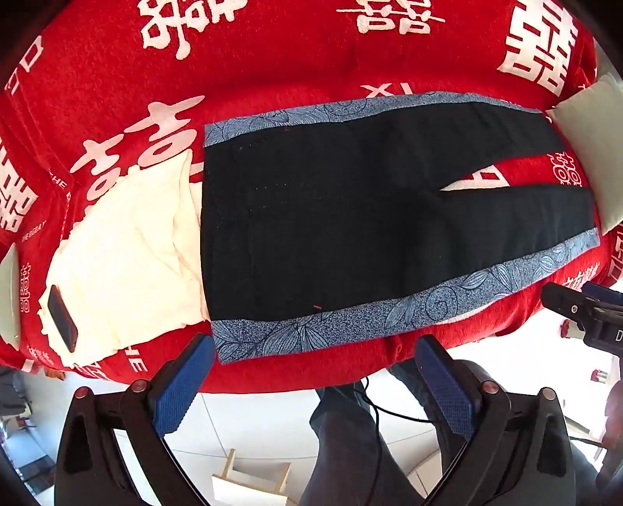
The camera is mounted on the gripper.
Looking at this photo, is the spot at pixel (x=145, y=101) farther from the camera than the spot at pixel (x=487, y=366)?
no
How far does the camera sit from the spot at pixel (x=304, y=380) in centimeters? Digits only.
30.3
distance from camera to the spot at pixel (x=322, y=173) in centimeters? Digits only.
29.9
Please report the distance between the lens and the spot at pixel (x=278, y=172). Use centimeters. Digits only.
29.8
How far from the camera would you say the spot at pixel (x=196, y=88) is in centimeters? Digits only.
30.4
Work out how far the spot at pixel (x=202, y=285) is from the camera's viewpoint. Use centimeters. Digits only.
27.5
